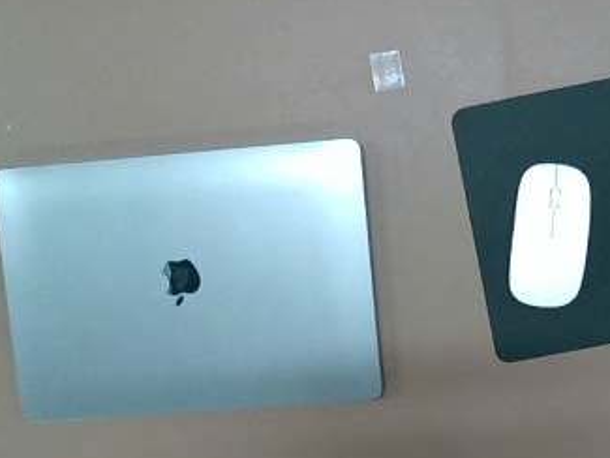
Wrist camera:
Q: So how far is the closed silver laptop at x=188, y=278 from point x=160, y=216? In cm, please. It may not be in the frame, in which case answer 'skip'.
A: They're about 5.4 cm apart.
Q: What depth does the camera see point x=502, y=449 at? In cm, please.
A: It's roughly 57.5 cm from the lens.
Q: For this image, determine the depth of the white mouse. In cm, please. It may not be in the frame, in which case answer 'skip'.
A: About 55.7 cm.
Q: Is the separation between point x=250, y=181 and the camera under 40 cm?
A: nope
